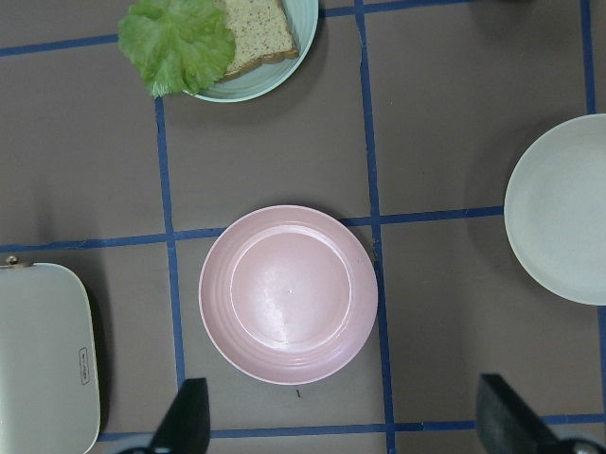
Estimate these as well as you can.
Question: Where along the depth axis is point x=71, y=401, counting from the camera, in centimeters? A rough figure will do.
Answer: 47 cm

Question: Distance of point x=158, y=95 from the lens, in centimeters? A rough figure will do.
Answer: 49 cm

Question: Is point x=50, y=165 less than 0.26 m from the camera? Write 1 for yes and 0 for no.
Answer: 0

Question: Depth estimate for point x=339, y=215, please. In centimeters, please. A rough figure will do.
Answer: 51 cm

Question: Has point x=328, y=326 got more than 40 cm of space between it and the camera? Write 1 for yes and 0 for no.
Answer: 1

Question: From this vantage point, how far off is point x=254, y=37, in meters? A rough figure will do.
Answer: 0.49 m

